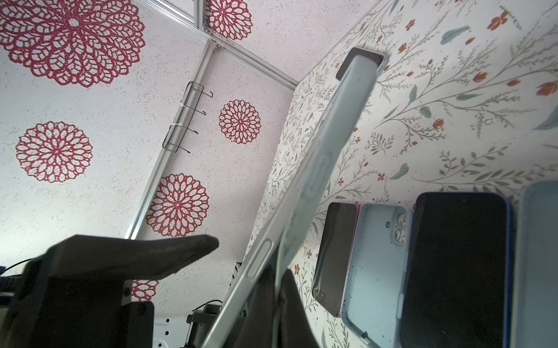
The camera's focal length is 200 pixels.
Let me know the depth of the empty blue case near (377, 264). (in cm) Round it. Answer: approximately 24 cm
Let me know the depth of the blue-cased phone near (458, 264). (in cm) Round it. Answer: approximately 17 cm
Let me know the depth of the dark phone near (335, 256). (in cm) Round it. Answer: approximately 30 cm
Let me know the depth of the spot at pixel (63, 189). (in cm) Round it. Answer: approximately 58 cm
Let me know the depth of the spot at pixel (207, 61). (in cm) Round it. Answer: approximately 74 cm
